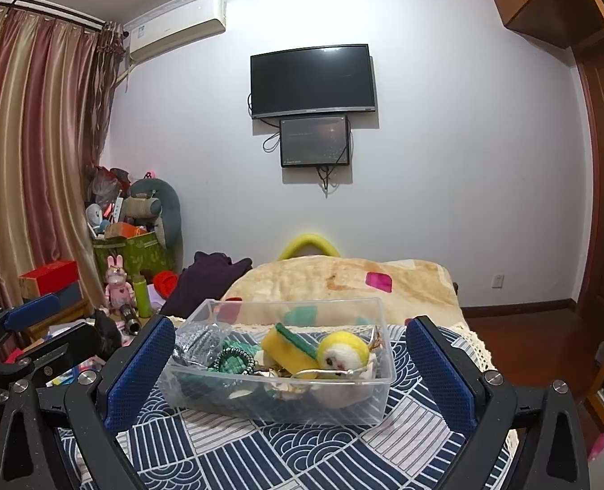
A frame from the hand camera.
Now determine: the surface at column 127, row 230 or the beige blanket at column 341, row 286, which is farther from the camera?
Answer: surface at column 127, row 230
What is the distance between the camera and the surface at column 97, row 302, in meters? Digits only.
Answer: 1.48
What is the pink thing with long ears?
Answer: A toy rabbit
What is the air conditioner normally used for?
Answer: It is used to cool or heat the air in a room.
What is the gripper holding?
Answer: The gripper isn't holding anything; its jaws are open.
